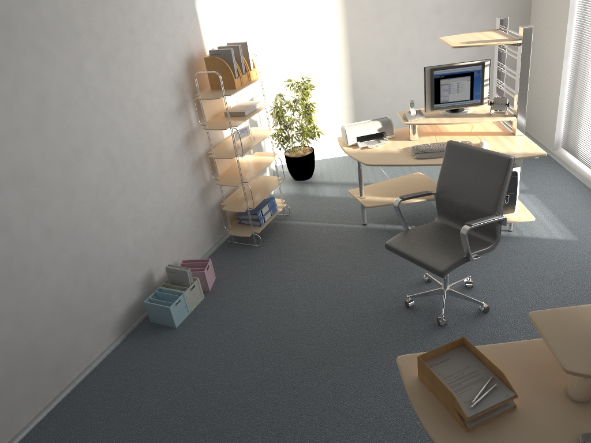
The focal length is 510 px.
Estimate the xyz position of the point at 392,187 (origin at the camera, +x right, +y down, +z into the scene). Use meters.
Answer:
(0.88, -0.31, 4.63)

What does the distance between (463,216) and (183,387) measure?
2126mm

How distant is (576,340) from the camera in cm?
195

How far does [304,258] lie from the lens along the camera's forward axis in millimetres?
4328

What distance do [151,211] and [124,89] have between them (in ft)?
2.99

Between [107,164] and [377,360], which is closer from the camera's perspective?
[377,360]

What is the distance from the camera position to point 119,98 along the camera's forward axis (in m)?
3.50

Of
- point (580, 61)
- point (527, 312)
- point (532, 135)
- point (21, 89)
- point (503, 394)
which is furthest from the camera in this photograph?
point (532, 135)

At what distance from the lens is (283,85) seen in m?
5.76

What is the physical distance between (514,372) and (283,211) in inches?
130

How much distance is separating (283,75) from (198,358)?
3443 mm

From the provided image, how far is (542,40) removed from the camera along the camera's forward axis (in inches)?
207

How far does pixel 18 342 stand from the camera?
9.85ft

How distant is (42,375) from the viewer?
318cm

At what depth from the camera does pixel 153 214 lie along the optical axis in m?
3.92

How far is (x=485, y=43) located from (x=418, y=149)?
914 millimetres

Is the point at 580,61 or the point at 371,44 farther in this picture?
the point at 371,44

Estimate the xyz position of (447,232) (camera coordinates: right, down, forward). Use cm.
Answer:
(102, 8, 344)

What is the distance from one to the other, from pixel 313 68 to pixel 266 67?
0.52m

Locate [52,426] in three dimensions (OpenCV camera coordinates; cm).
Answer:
(-148, 125, 311)

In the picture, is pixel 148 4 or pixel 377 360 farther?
pixel 148 4

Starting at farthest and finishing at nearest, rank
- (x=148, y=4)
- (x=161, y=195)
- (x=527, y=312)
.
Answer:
(x=161, y=195), (x=148, y=4), (x=527, y=312)

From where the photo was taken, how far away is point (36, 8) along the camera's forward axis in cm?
289
